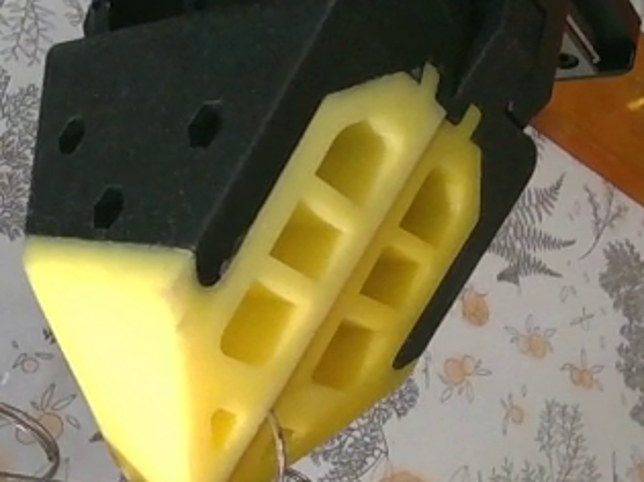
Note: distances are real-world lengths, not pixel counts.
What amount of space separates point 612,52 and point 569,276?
1.117 feet

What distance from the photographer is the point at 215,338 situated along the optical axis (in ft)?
0.305

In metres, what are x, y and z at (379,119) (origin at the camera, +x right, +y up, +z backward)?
(0.007, 0.015, -0.098)

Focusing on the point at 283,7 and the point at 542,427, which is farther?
the point at 542,427

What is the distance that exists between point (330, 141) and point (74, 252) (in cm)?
3.5

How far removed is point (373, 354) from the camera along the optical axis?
11.6 centimetres

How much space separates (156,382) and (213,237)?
21 millimetres

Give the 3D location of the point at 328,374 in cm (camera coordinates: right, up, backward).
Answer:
(0.1, -1.9, -11.6)

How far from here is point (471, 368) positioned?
1.348 feet

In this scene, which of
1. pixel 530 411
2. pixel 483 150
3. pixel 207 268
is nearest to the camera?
pixel 207 268

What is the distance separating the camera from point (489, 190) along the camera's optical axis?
11.8 cm

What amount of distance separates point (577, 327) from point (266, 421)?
38.6 cm

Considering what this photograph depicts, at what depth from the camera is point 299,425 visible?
0.365 feet

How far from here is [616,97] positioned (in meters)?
0.521

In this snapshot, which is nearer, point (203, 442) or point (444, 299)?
point (203, 442)

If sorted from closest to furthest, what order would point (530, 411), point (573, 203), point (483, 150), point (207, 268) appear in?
point (207, 268), point (483, 150), point (530, 411), point (573, 203)

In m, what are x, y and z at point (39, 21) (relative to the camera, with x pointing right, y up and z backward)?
(-0.126, 0.098, -0.346)

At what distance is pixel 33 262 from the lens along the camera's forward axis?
105 millimetres

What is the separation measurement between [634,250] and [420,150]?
44.4cm

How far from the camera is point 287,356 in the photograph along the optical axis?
0.102 metres

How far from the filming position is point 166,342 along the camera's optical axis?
9.1 centimetres

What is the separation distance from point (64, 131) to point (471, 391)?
328 mm
